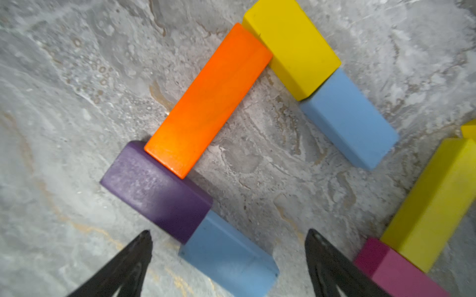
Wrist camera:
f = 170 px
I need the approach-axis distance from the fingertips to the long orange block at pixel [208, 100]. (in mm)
Something like 37 mm.
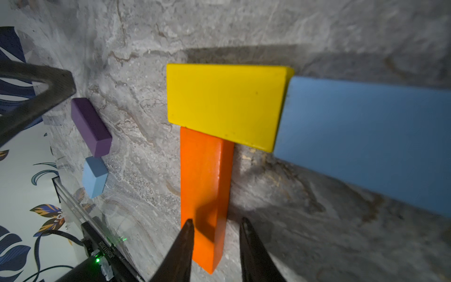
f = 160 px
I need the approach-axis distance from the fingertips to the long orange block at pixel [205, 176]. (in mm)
Something like 6 mm.
